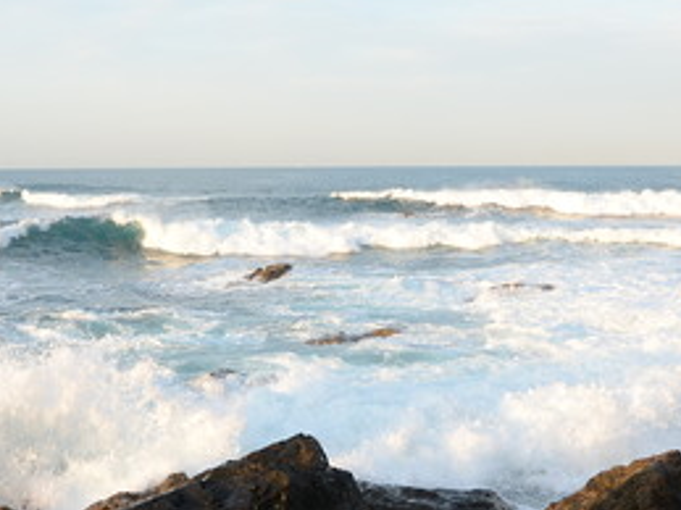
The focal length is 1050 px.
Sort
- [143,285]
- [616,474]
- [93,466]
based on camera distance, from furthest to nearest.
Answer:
[143,285] > [93,466] > [616,474]

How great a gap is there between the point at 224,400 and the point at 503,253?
68.3 ft

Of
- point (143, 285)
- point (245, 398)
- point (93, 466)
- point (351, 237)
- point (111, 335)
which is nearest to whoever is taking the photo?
point (93, 466)

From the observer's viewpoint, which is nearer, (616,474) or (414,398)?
(616,474)

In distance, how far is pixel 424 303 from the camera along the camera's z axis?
19.6 metres

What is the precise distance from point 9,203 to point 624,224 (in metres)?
33.1

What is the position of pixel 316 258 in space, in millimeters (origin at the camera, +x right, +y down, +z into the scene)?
(-717, 139, 30856)

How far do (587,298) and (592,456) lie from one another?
9671 mm

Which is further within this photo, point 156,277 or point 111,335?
point 156,277

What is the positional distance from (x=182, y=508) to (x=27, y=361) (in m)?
5.53

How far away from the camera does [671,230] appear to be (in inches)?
1461

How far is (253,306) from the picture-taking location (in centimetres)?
1983

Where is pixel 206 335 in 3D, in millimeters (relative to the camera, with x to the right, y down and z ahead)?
(-2106, 1265, 16280)

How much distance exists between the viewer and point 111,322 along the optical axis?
17979 mm

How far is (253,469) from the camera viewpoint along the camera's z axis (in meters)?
6.20

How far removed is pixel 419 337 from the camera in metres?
15.4

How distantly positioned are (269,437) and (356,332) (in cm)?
583

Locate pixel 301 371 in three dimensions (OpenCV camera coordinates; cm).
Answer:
(-48, 141, 1252)

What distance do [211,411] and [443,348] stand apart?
15.7 feet

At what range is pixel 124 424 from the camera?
32.9 ft

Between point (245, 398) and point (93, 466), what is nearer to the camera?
point (93, 466)

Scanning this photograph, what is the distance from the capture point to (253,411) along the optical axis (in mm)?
10804

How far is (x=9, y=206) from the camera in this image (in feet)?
178
